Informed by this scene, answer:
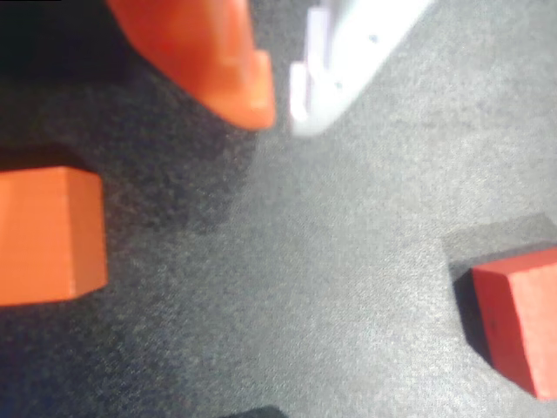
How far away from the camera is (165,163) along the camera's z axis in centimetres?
15.6

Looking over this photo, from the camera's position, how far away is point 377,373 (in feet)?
0.50

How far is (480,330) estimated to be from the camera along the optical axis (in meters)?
0.15

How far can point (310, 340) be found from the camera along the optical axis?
0.503ft

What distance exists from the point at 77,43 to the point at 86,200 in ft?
0.16

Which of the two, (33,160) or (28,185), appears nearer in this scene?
(28,185)

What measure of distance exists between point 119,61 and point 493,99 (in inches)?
4.15

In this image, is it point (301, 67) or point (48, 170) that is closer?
point (48, 170)

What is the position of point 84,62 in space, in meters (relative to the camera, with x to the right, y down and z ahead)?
(-0.060, -0.041, 0.157)

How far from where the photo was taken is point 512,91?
0.16 meters

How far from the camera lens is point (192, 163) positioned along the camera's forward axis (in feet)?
0.51

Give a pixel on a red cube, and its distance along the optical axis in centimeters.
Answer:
[522,313], 12.6 centimeters

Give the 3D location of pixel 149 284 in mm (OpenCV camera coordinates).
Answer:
(-40, 21, 154)

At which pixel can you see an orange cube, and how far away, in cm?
(48,235), 12.6 cm

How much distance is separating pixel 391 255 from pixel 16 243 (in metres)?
0.09

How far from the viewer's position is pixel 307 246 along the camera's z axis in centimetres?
15.5

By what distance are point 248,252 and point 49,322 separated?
5.9 centimetres

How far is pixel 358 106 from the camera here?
0.516ft
